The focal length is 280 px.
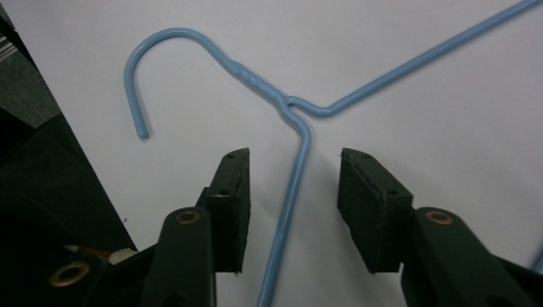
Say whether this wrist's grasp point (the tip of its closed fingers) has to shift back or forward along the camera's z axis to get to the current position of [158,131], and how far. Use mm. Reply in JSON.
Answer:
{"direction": "forward", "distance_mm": 21}

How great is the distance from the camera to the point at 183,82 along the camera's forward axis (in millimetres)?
138

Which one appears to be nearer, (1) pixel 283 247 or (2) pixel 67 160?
(1) pixel 283 247

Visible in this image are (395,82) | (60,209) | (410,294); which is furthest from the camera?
(60,209)

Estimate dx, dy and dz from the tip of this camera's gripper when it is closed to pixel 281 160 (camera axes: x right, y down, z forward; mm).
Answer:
(-4, -3, 10)

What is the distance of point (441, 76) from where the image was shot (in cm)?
12.4

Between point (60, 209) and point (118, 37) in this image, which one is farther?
point (60, 209)

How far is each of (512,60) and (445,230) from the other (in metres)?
0.109

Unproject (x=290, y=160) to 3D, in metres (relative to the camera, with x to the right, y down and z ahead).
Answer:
(0.008, 0.003, 0.122)

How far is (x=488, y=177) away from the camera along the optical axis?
111 mm

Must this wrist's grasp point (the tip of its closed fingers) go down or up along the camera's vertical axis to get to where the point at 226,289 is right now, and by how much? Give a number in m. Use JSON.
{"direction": "down", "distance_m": 0.048}

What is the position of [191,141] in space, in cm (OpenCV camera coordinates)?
(-3.7, -0.6, 13.0)

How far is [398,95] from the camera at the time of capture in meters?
0.124

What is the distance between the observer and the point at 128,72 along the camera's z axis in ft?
0.467

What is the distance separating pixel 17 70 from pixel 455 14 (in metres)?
1.350

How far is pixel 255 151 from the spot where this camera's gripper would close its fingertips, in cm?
2.1

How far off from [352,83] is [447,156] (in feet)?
0.166

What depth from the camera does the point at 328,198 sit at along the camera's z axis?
11.6 centimetres

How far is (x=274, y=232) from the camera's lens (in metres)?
0.114

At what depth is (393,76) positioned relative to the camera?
126 mm

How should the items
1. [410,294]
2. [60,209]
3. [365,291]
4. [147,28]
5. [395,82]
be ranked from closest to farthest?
1. [410,294]
2. [365,291]
3. [395,82]
4. [147,28]
5. [60,209]

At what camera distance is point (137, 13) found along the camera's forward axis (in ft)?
0.504

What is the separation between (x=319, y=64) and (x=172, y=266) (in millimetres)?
111

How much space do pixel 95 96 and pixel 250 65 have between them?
3.21 inches

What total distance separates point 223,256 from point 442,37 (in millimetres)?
135

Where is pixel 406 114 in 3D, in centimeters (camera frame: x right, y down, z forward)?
(5.9, -1.7, 12.2)

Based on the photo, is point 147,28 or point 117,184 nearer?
point 117,184
